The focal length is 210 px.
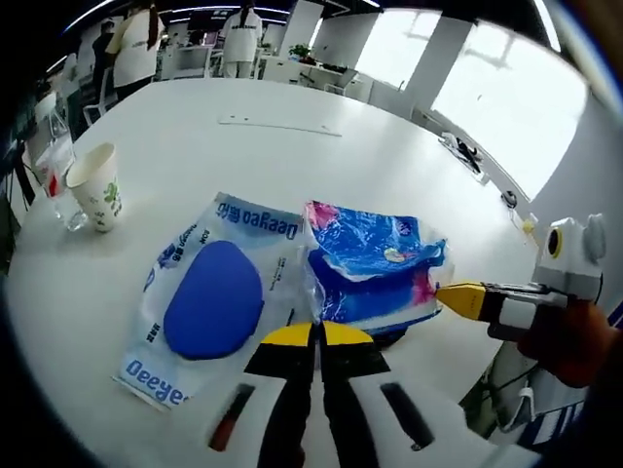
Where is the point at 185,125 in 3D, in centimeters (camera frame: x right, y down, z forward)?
(-27.3, -22.1, 31.7)

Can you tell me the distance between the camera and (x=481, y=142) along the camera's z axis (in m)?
1.65

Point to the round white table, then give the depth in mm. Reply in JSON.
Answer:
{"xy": [292, 107], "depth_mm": 524}

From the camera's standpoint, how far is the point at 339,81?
2521 mm

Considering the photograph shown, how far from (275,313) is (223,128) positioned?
1.196 feet

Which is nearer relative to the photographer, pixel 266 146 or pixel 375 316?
pixel 375 316

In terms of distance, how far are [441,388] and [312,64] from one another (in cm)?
374.7

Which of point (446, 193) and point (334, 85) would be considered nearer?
point (446, 193)

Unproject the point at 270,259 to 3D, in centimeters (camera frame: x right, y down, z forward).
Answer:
(-4.5, 2.5, 18.7)

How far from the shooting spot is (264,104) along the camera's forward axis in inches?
19.06

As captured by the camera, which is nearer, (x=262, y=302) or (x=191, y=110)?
(x=262, y=302)

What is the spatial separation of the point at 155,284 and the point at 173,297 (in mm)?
25

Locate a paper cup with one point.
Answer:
[95,185]

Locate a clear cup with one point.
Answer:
(54, 164)

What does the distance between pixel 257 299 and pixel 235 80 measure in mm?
922

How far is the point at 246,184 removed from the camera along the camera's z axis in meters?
0.26

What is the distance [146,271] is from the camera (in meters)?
0.14

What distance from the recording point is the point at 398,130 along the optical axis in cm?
77.1

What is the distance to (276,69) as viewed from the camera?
220.9cm

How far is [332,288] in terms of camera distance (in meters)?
0.13

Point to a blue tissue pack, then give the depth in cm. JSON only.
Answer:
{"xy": [375, 266], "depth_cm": 14.0}
